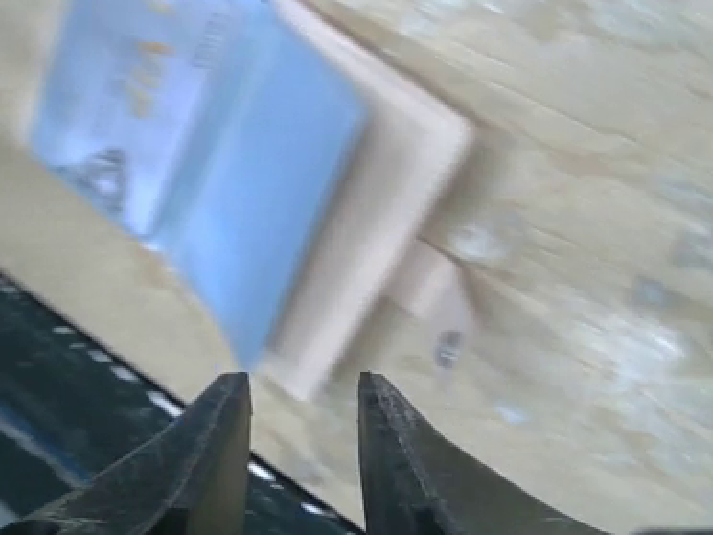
How far does the camera sit from the spot at pixel column 175, row 294?
[A] 5.4 in [B] 10.7 in [C] 2.7 in [D] 21.4 in
B
How far does the camera sit from the spot at pixel column 219, row 434?
[A] 6.6 in [B] 10.7 in [C] 4.1 in
C
How far does the camera sit from the spot at pixel column 468, row 277?
[A] 4.6 in [B] 8.7 in
B
How far does the camera sit from the spot at pixel column 493, row 436?
[A] 17.6 in [B] 9.1 in
B
How far does the camera sit from the spot at pixel column 462, row 532?
[A] 2.9 in [B] 4.2 in [C] 1.9 in [D] 1.3 in
A
How far does the camera sit from the spot at pixel column 60, row 476?
[A] 22.1 in [B] 12.4 in [C] 39.4 in
B
In this picture, how far from the camera is the spot at pixel column 508, row 98?
[A] 8.1 in [B] 3.7 in
A
